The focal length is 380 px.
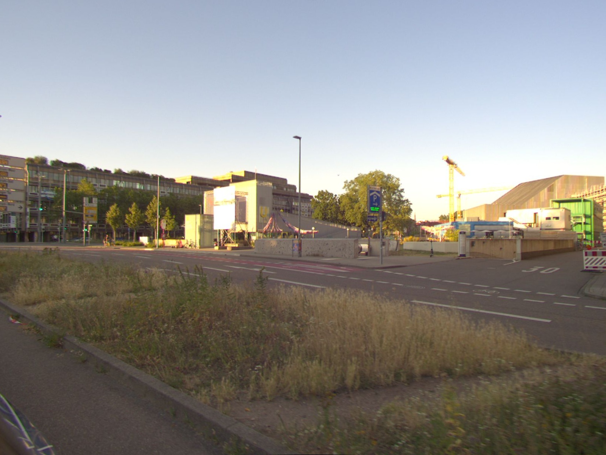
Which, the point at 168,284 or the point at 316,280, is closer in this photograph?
the point at 168,284

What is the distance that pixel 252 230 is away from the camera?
72.5 m

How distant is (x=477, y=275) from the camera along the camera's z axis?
16007 millimetres

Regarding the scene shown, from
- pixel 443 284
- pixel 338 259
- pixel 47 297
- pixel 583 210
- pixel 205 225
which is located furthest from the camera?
pixel 583 210

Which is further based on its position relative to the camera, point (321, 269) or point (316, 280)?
point (321, 269)

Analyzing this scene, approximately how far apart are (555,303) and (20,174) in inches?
947

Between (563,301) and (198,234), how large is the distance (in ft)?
139

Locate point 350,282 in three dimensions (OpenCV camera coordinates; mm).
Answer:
(1639, 1819, 12856)

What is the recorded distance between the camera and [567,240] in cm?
4317

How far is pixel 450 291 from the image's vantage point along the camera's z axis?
11.2 meters

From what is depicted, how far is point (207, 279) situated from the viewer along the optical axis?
12.9 metres

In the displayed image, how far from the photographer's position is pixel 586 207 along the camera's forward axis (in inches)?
2563

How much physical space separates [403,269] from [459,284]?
5.19 metres

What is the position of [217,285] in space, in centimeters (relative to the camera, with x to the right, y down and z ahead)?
(-251, 166, 1129)

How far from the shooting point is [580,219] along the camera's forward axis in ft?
216

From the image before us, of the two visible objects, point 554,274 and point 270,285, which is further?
point 554,274

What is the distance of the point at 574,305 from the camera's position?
29.3ft

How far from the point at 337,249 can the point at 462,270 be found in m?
12.2

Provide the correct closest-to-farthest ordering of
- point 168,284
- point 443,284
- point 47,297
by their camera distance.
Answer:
point 47,297 < point 168,284 < point 443,284

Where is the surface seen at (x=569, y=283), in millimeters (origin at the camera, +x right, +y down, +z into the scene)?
(9849, 1986, 13648)

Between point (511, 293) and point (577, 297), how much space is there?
1.63 m

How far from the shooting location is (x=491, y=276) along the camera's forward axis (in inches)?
623

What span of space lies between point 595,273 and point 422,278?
8.84m
